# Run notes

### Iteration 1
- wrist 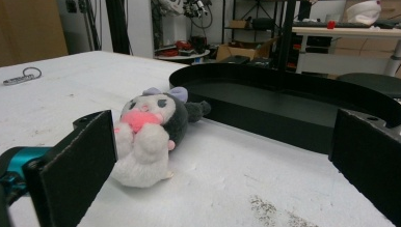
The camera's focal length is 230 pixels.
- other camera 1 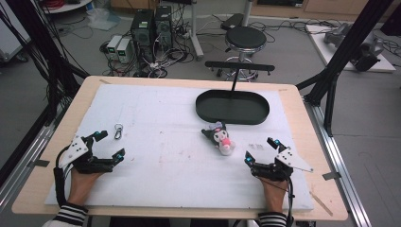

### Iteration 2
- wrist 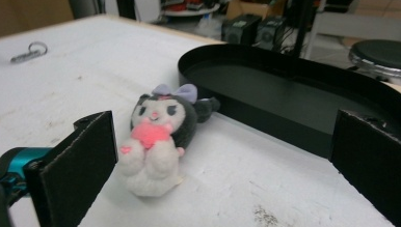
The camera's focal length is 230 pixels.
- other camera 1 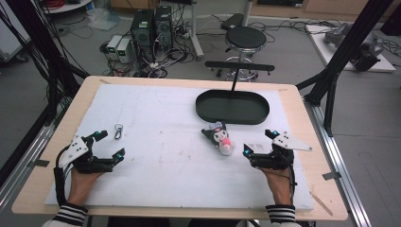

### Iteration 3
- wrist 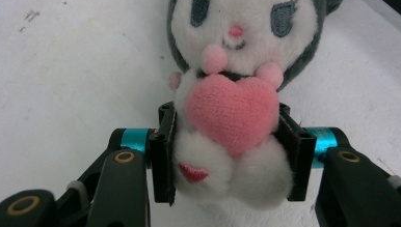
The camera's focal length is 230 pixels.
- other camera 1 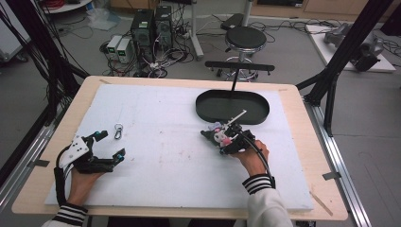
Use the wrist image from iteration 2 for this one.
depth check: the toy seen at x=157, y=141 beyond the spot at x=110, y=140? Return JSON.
{"estimate": true}
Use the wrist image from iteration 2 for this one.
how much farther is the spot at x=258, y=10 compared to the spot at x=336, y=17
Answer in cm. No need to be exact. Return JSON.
{"estimate_cm": 69}
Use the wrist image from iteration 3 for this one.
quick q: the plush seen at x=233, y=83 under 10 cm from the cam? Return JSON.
{"estimate": true}
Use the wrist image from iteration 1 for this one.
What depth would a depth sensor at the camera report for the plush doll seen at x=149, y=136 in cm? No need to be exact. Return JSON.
{"estimate_cm": 16}
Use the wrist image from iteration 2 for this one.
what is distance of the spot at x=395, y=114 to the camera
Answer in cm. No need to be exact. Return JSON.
{"estimate_cm": 26}
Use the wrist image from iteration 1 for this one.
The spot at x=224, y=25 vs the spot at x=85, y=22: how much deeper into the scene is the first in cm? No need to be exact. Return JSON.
{"estimate_cm": 136}
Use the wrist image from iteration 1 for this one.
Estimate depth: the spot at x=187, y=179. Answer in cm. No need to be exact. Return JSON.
{"estimate_cm": 19}
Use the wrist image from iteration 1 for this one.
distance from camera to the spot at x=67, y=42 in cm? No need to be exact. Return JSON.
{"estimate_cm": 227}
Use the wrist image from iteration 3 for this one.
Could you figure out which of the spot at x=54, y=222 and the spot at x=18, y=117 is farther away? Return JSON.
{"estimate": "spot at x=18, y=117"}
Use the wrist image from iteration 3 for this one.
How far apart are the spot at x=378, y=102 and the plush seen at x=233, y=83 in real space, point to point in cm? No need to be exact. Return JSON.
{"estimate_cm": 10}
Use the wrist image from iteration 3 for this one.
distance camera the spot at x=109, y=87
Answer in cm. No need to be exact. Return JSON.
{"estimate_cm": 13}
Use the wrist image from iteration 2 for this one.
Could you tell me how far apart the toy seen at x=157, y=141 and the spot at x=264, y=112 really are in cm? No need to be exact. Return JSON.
{"estimate_cm": 12}
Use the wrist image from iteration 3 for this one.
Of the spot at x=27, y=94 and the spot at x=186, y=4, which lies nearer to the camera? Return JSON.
{"estimate": "spot at x=186, y=4"}
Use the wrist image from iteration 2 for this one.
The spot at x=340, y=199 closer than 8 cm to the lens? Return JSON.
{"estimate": false}
